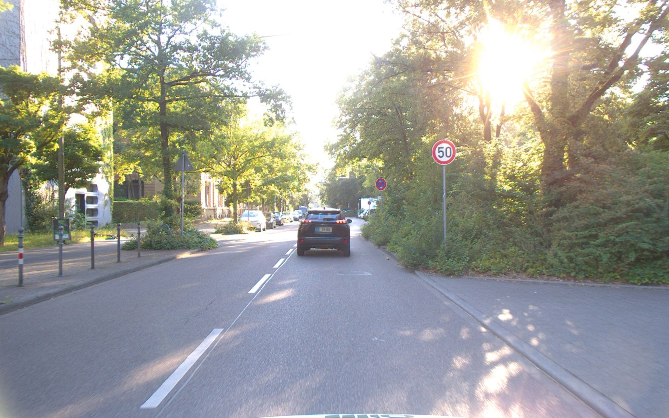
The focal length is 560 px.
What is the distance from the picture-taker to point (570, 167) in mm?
13365

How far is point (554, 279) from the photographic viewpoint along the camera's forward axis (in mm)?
11141

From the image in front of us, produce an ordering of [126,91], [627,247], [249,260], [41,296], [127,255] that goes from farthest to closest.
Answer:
1. [126,91]
2. [127,255]
3. [249,260]
4. [627,247]
5. [41,296]

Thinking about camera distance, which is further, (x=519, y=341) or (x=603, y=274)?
(x=603, y=274)

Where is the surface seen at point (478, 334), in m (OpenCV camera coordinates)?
(1.70, 1.50, 6.88)

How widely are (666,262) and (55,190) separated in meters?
28.7

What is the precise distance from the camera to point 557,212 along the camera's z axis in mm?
13484

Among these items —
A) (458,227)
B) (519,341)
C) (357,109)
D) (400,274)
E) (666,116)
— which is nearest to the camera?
(519,341)

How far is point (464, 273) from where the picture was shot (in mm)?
12506

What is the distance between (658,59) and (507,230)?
4925mm

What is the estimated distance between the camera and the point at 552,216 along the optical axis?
37.9ft

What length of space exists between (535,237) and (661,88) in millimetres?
16558

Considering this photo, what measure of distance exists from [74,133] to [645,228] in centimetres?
2435

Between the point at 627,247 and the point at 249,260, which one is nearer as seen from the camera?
the point at 627,247

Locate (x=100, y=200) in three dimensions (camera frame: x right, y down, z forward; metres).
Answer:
(-15.92, -0.33, 37.44)

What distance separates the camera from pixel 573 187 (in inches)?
496

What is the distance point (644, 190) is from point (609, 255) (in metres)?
1.44

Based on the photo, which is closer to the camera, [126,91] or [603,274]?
[603,274]

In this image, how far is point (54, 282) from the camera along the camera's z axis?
11234 mm

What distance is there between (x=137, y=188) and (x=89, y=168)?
5209 centimetres

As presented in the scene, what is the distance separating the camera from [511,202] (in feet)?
50.3

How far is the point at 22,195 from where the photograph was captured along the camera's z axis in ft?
91.8

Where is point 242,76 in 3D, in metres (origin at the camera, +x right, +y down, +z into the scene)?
(-3.69, -4.67, 21.38)
